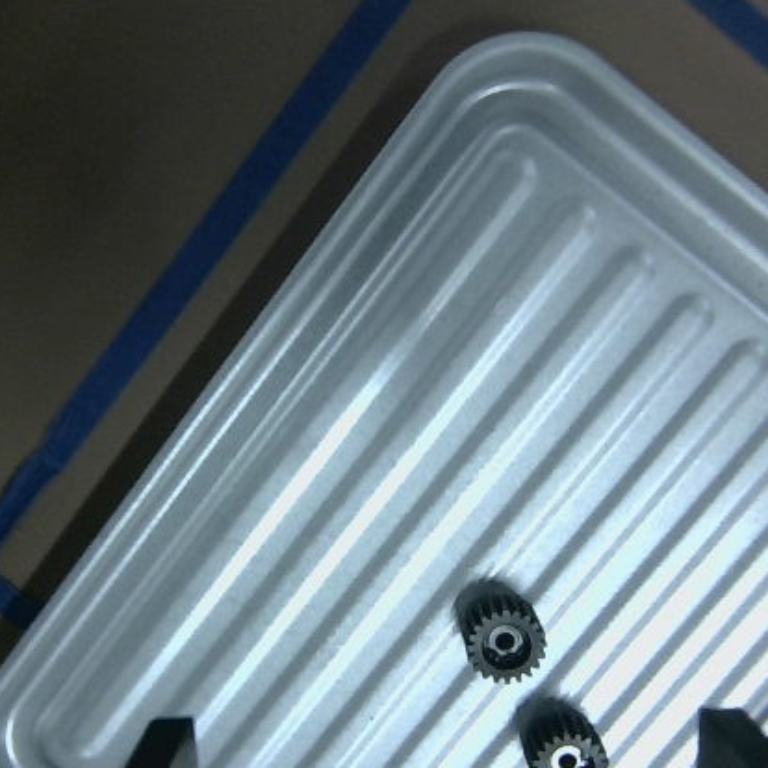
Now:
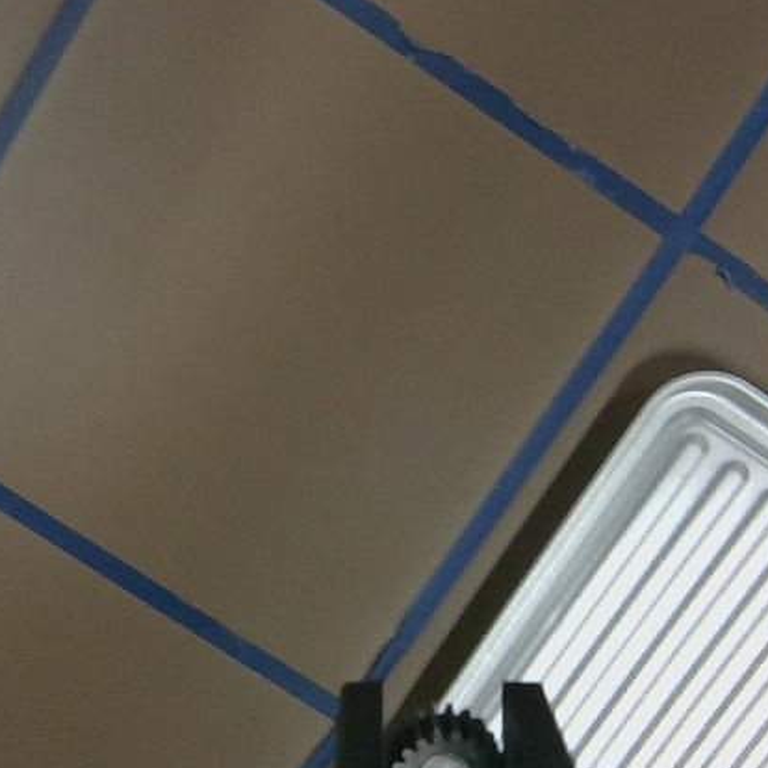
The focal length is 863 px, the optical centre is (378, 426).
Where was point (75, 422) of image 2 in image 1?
out of view
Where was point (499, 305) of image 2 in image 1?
out of view
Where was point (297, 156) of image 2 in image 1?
out of view
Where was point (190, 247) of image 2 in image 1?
out of view
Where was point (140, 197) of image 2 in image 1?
out of view
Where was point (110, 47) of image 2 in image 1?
out of view
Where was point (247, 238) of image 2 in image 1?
out of view
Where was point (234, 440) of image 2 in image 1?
out of view
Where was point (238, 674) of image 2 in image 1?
out of view
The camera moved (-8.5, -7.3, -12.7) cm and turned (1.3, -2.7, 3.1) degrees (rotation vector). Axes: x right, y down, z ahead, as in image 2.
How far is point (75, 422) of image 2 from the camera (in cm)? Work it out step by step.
Match in image 1: out of view, so can't triangulate
Depth ≈ 35.1 cm
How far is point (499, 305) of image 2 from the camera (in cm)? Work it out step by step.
Match in image 1: out of view, so can't triangulate
Depth ≈ 34.0 cm
